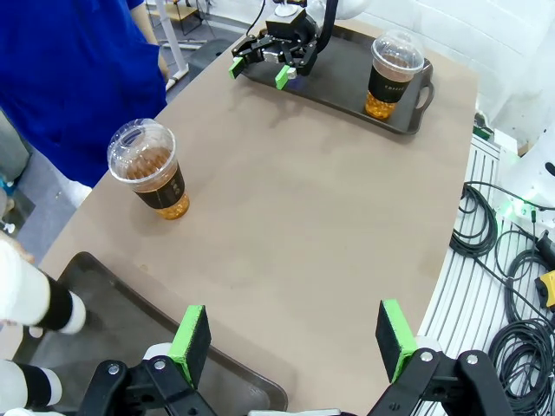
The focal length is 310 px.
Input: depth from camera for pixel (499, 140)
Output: 75.0 centimetres
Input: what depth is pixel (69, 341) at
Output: 38.8 centimetres
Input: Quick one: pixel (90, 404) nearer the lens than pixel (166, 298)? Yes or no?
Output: yes
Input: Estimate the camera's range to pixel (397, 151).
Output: 54.4 centimetres
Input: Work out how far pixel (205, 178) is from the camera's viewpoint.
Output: 51.8 centimetres
